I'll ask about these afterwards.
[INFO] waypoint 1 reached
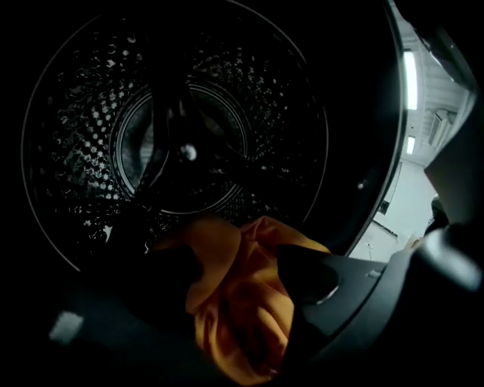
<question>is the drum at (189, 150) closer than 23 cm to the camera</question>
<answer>No.</answer>
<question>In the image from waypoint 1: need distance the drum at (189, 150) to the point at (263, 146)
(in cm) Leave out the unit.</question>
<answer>27.4</answer>
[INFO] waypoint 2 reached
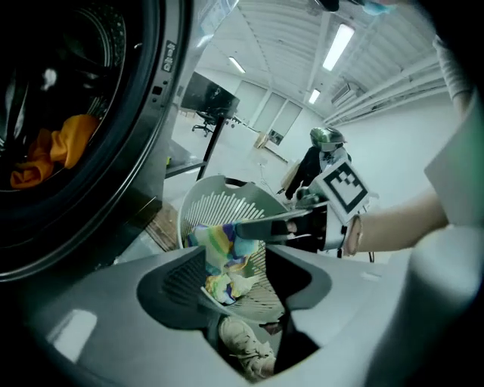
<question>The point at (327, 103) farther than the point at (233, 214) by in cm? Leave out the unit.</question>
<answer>233.7</answer>
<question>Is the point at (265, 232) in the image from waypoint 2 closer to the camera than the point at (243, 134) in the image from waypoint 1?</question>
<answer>Yes.</answer>
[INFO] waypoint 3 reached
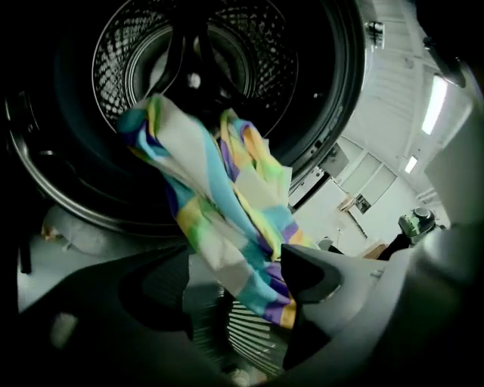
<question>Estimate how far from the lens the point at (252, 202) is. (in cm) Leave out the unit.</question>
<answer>13.4</answer>
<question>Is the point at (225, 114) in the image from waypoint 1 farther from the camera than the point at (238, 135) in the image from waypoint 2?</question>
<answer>No.</answer>
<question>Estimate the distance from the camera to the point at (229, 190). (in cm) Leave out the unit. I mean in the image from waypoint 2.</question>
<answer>37.7</answer>
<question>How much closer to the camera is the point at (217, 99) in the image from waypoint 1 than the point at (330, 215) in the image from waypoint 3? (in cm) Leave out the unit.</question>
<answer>190.8</answer>
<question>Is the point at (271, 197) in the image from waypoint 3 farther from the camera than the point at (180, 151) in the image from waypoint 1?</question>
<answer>No.</answer>
